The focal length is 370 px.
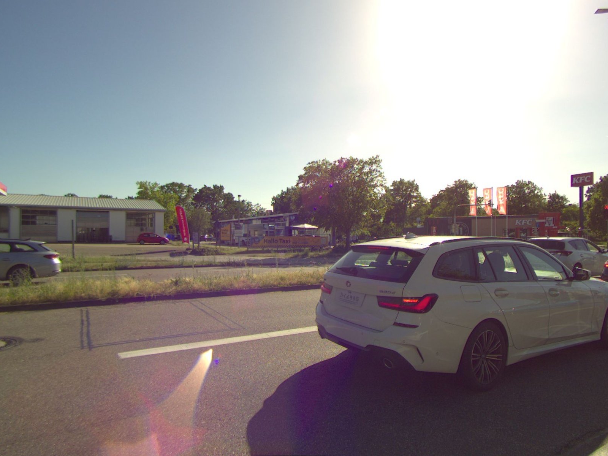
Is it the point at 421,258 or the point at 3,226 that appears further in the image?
the point at 3,226

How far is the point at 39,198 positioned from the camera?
162 feet

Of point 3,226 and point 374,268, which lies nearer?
point 374,268

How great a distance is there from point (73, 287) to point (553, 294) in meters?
8.29

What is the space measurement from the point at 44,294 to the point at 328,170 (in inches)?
1063

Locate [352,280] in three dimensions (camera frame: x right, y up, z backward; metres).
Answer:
(0.48, -0.50, -3.74)

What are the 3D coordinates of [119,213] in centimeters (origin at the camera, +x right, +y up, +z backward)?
(-2572, 191, -5172)

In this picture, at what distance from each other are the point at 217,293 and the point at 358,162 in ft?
89.9

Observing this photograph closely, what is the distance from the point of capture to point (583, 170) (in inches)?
3144

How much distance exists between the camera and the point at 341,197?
30.8m

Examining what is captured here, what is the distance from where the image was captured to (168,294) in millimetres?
8124

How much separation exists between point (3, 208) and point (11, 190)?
34.4 feet

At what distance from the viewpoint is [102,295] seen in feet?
24.8

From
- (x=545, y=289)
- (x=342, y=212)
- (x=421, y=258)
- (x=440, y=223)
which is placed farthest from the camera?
(x=440, y=223)

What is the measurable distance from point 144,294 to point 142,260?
45.4 feet

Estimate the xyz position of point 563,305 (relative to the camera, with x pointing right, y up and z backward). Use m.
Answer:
(3.00, -0.86, -4.38)

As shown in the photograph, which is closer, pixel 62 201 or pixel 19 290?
pixel 19 290

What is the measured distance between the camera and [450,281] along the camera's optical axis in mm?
3601

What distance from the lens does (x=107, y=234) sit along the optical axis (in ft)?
167

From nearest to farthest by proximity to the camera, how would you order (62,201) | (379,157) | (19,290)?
(19,290) < (379,157) < (62,201)

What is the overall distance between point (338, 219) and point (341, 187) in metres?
3.86

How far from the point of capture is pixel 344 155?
32903mm

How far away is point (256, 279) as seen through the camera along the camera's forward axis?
963 cm
